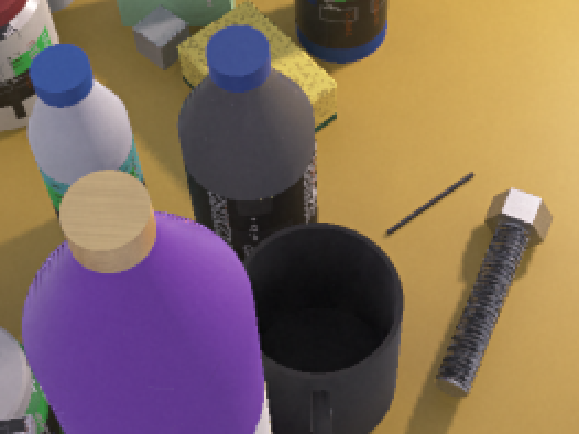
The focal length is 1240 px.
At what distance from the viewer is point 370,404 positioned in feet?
2.13

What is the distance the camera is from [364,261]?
0.65m

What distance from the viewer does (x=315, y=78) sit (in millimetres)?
758

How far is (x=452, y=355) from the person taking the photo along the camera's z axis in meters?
0.68

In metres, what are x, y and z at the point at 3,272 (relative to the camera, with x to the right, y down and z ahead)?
(-0.172, 0.033, 0.742)

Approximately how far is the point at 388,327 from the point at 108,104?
0.19 metres

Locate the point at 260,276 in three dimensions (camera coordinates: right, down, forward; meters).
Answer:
(-0.015, 0.031, 0.656)

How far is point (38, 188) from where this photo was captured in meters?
0.77

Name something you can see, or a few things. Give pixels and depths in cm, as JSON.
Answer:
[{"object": "cube", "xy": [161, 36], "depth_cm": 79.3}, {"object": "bottle", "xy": [157, 380], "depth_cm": 43.8}]

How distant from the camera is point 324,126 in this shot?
784mm

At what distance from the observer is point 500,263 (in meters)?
0.71

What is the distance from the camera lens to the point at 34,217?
760 millimetres
